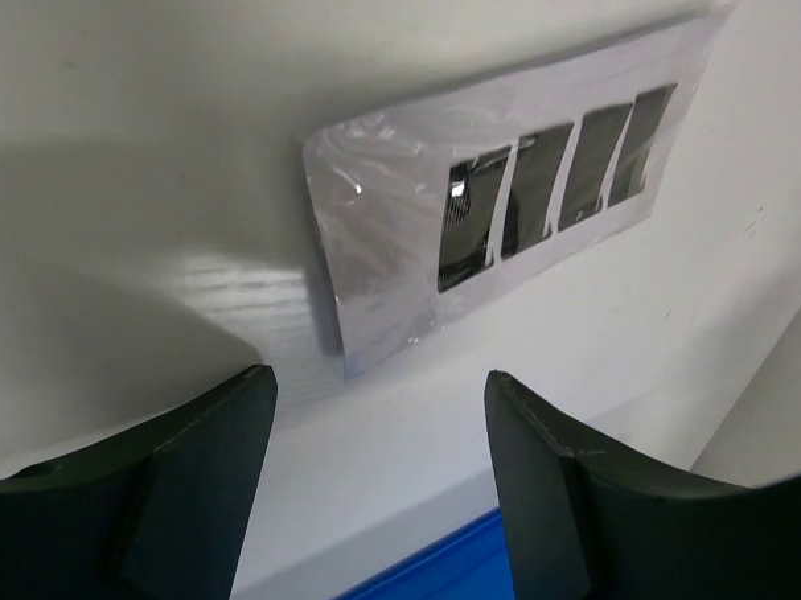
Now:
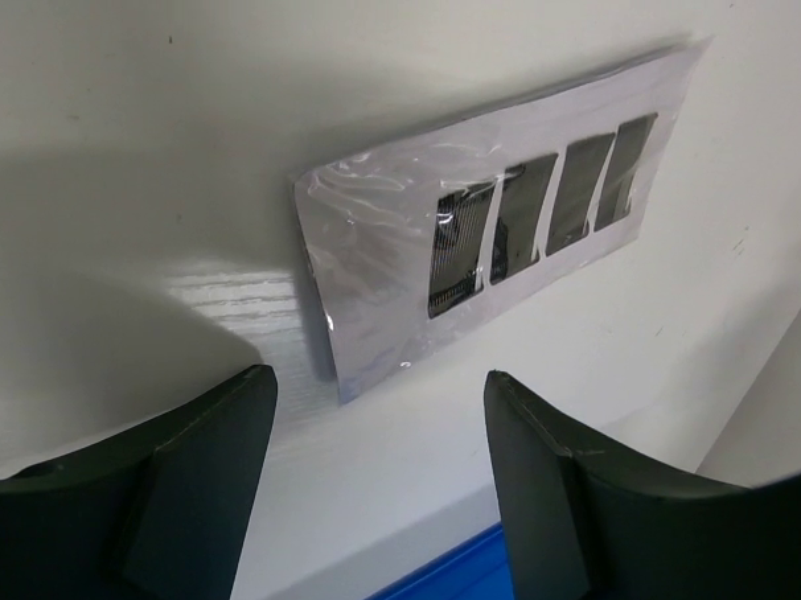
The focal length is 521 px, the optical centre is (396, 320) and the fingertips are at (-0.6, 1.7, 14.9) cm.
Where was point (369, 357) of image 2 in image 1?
[377, 331]
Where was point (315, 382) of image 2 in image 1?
[321, 357]
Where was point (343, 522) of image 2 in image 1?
[348, 501]
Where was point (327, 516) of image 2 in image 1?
[332, 494]
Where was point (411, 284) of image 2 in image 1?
[421, 256]
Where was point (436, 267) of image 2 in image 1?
[447, 239]
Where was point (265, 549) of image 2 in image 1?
[270, 526]
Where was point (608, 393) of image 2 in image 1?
[614, 376]
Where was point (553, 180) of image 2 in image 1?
[567, 151]
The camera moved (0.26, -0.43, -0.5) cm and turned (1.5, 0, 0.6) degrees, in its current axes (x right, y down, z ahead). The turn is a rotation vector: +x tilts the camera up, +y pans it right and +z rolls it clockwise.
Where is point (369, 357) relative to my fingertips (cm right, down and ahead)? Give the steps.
Match in image 1: (377, 331)
Lens distortion: small
With the camera's turn undone = (377, 331) rotated by (-1.5, 0, -0.6) degrees = (377, 345)
Parallax in y = 345 - 357 = -12 px
Pixels from centre = 345 - 320 = 25 px
Depth = (focal length * move down - pixels from centre * move ahead) / parallax = (521 * (-0.43) - 25 * (-0.5)) / (-12) = (-224.03 - (-12.5)) / (-12) = -211.53 / (-12) = 17.6 cm
Right of the camera = (x - centre x) * depth / focal length = (369 - 396) * 17.6 / 521 = -0.9 cm
Down from the camera = (y - centre y) * depth / focal length = (357 - 320) * 17.6 / 521 = 1.2 cm
Offset = (right, down, depth) - fingertips = (-0.9, 1.2, 17.6) - (-0.6, 1.7, 14.9) = (-0.3, -0.5, 2.7) cm
Between the fingers? no
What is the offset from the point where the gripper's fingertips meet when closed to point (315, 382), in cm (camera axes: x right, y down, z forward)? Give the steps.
Match in image 1: (321, 357)
Lens distortion: small, but the shift is too small to rely on once the turn is undone
Estimated depth ~ 16.4 cm
Right of the camera = (x - centre x) * depth / focal length = (315 - 396) * 16.4 / 521 = -2.5 cm
Down from the camera = (y - centre y) * depth / focal length = (382 - 320) * 16.4 / 521 = 2.0 cm
Offset = (right, down, depth) - fingertips = (-2.5, 2.0, 16.4) - (-0.6, 1.7, 14.9) = (-1.9, 0.3, 1.5) cm
Between the fingers? maybe
